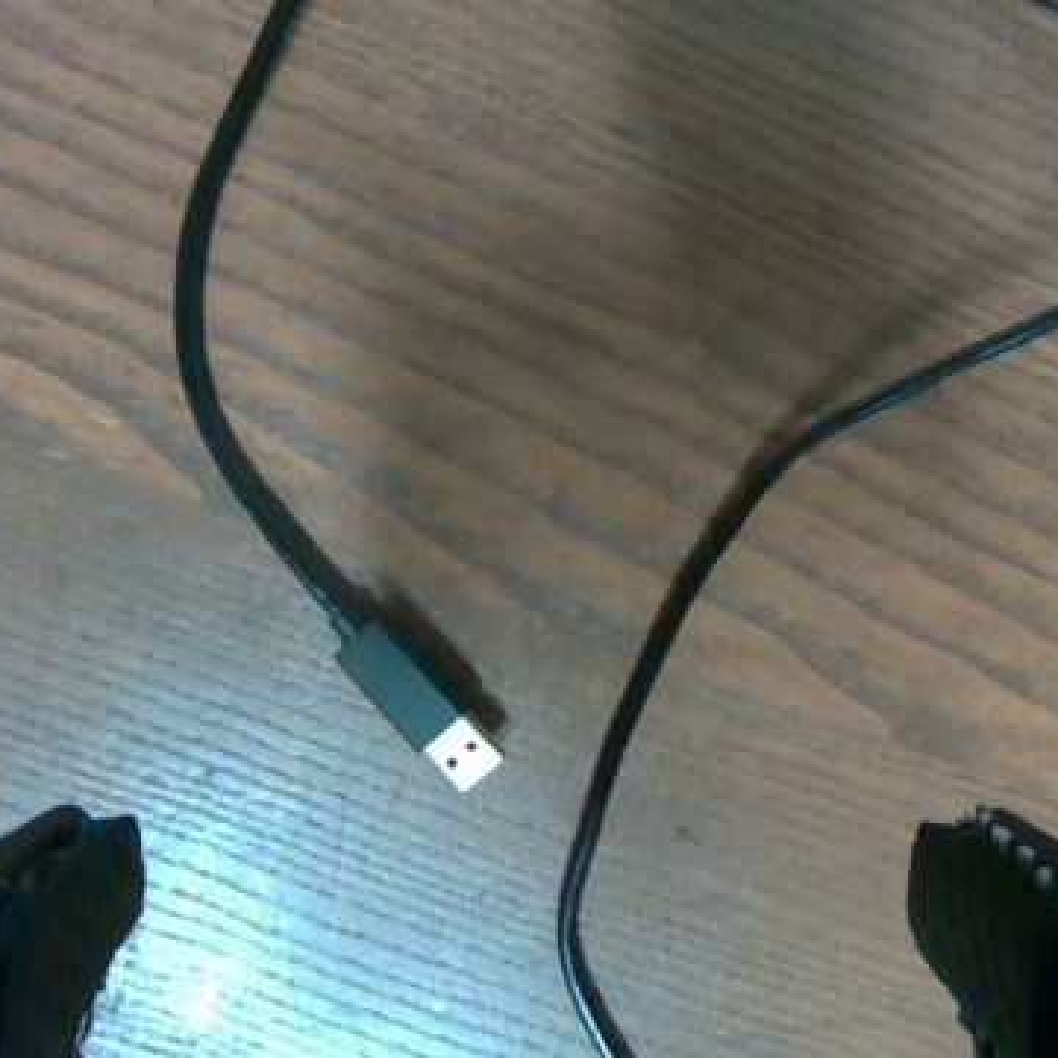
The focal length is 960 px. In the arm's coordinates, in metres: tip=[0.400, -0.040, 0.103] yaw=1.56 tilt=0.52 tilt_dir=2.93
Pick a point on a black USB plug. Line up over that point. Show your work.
Black USB plug: pixel (383, 662)
Spot straight below the gripper: (473, 719)
Error right in the picture ≈ -0.019 m
Error up in the picture ≈ 0.012 m
Picture right, in the arm's axes = (cos(yaw), sin(yaw)) = (cos(1.56), sin(1.56)) = (0.011, 1.000)
Picture up, in the arm's axes = (-sin(yaw), cos(yaw)) = (-1.000, 0.011)
Move = error right × picture right + error up × picture up = -0.019 × (0.011, 1.000) + 0.012 × (-1.000, 0.011) = (-0.012, -0.019) m
New position = tip + move = (0.400, -0.040) + (-0.012, -0.019) = (0.388, -0.059) m
Distance to move = √((-0.012)² + (-0.019)²) = 0.022 m
Already lined up (within 0.02 m)? 0.022 ≥ 0.02, so no
